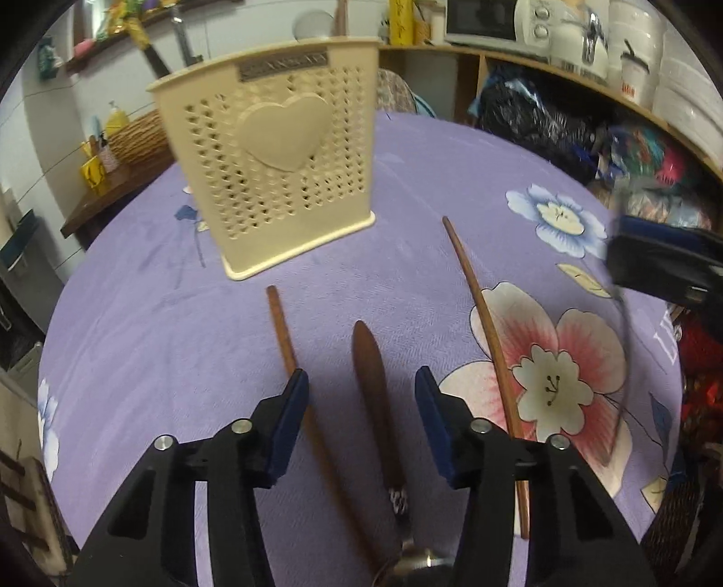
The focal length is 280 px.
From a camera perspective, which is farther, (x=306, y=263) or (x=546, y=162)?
(x=546, y=162)

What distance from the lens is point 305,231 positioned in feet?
0.666

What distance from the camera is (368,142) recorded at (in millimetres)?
174

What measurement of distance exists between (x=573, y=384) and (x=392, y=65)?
4.722 feet

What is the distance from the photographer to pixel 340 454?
12.2 centimetres

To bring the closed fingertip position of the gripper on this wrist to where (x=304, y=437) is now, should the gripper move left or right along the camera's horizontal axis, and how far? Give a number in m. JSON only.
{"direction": "left", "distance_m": 0.029}

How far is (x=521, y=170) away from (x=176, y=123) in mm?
400

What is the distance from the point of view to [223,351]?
0.522 ft

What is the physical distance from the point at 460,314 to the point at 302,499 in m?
0.142

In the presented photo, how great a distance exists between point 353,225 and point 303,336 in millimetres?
108

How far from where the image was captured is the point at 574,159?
469 millimetres

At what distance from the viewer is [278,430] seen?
7.7 centimetres

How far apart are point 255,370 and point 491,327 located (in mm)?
147

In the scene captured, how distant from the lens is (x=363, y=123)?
159 mm

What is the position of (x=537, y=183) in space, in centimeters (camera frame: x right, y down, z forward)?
(23.5, -16.1, 29.4)

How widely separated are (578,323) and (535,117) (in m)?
0.643

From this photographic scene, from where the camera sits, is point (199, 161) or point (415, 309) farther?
point (415, 309)

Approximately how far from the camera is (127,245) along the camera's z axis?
0.803 ft

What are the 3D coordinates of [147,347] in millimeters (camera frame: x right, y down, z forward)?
(-161, 33, 160)

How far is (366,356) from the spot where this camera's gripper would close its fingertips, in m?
0.020

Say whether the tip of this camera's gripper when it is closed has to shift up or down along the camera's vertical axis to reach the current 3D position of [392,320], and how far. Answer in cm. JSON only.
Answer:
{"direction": "up", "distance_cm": 2.4}

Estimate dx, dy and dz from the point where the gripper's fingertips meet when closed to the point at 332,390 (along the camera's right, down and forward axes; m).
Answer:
(-0.016, 0.013, 0.013)

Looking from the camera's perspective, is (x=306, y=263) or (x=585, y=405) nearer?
(x=585, y=405)

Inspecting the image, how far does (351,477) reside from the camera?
0.114m

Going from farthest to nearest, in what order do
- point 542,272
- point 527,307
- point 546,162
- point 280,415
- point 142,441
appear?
point 546,162 → point 542,272 → point 527,307 → point 142,441 → point 280,415

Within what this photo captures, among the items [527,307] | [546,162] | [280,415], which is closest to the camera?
[280,415]

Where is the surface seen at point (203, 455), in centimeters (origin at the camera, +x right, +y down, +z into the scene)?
(-4.8, 4.6, 6.5)
